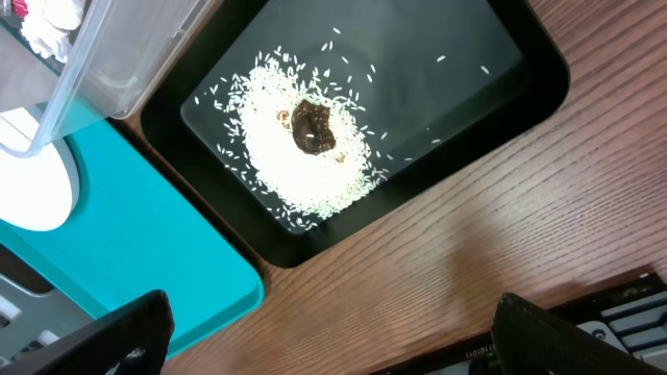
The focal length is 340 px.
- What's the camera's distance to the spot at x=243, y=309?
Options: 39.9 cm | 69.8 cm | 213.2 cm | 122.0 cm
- 39.9 cm
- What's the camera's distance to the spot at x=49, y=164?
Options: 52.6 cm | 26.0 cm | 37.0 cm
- 37.0 cm
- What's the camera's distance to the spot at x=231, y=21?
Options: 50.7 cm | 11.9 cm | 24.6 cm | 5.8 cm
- 24.6 cm
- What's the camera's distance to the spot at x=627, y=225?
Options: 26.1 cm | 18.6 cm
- 26.1 cm
